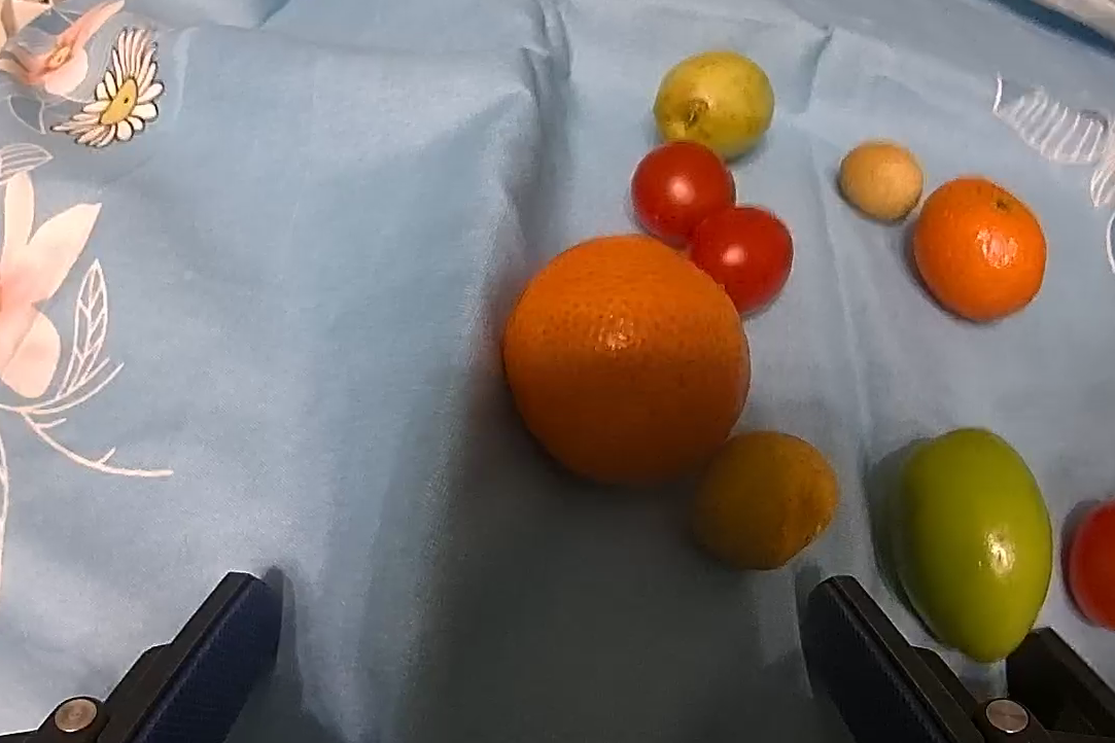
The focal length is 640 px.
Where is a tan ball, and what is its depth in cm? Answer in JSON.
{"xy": [878, 178], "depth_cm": 15.6}
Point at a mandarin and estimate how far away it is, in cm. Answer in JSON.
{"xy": [980, 248], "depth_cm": 12.7}
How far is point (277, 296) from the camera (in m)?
0.141
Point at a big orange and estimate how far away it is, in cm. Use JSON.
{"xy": [623, 358], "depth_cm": 8.9}
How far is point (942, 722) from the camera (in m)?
0.061
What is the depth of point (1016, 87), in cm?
17.9
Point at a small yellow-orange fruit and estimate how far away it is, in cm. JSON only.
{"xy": [764, 499], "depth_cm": 9.4}
